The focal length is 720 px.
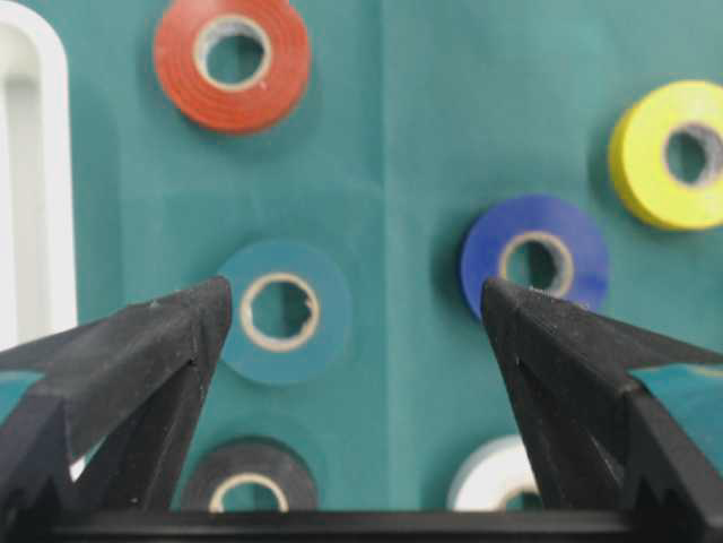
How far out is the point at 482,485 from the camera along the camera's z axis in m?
0.36

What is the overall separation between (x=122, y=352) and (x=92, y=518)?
2.6 centimetres

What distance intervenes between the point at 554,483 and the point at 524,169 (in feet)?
0.91

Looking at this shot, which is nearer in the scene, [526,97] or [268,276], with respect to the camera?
[268,276]

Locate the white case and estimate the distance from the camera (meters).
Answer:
[28,182], 0.363 meters

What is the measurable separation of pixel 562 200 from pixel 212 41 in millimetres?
194

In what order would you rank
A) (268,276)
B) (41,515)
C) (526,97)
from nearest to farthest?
1. (41,515)
2. (268,276)
3. (526,97)

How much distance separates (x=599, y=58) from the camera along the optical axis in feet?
1.26

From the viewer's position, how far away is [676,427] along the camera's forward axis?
88 mm

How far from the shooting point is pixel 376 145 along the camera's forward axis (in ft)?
1.23

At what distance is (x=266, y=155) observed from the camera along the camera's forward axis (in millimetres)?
372

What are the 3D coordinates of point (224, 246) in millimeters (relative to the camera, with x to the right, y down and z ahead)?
(-65, -10, 370)

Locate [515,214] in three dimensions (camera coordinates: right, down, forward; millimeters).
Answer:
(83, -26, 361)

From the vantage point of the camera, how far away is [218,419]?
0.37 meters

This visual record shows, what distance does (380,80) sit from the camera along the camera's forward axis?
14.83 inches

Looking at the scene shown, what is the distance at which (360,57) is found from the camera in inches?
14.81

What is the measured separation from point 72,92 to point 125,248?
3.32 inches

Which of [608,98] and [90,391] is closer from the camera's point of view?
[90,391]
